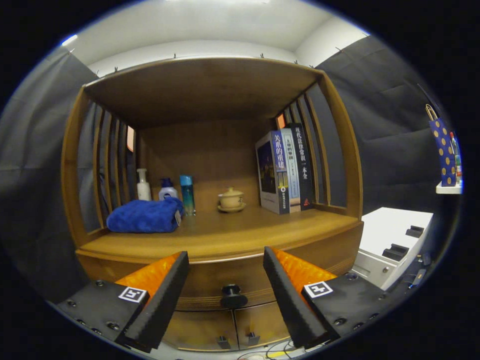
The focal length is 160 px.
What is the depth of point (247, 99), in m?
0.459
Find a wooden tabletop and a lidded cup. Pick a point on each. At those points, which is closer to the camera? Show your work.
Wooden tabletop: pixel (224, 232), depth ≈ 32.0 cm
Lidded cup: pixel (231, 199), depth ≈ 50.2 cm
Depths: 32.0 < 50.2
Closer to the camera: wooden tabletop
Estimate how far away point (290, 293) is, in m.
0.068
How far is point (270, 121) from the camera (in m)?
0.592
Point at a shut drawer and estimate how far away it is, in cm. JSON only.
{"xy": [219, 280], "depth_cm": 20.0}
